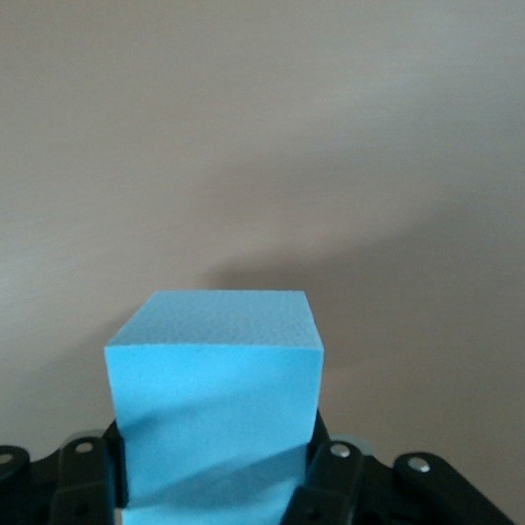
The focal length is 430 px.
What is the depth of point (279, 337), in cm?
11.6
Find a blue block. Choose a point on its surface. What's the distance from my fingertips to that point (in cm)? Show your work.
Where the fingertips would meet: pixel (224, 427), depth ≈ 16.4 cm
Blue block: pixel (214, 371), depth ≈ 11.2 cm
Forward = object depth − fingertip depth = 11.2 − 16.4 = -5.2 cm
Right of the fingertips ≈ 0.1 cm
Down from the fingertips ≈ -3.5 cm
Distance = √(forward² + right² + down²) = √((-5.2)² + 0.1² + (-3.5)²) = 6.3 cm
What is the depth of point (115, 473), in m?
0.117
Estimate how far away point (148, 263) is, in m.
0.210
